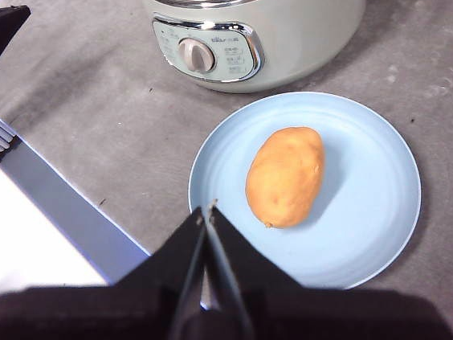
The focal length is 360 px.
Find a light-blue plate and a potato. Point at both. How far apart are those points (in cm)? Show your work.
Light-blue plate: pixel (359, 225), depth ~ 31.0 cm
Potato: pixel (284, 177), depth ~ 29.3 cm
Difference across the image ~ 7.9 cm
Depth difference = 31.0 - 29.3 = 1.7 cm
Total distance = sqrt(difference across the image**2 + depth difference**2) = sqrt(7.9**2 + 1.7**2) = 8.1 cm
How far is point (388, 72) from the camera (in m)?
0.388
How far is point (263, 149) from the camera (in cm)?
32.1
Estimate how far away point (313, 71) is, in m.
0.416
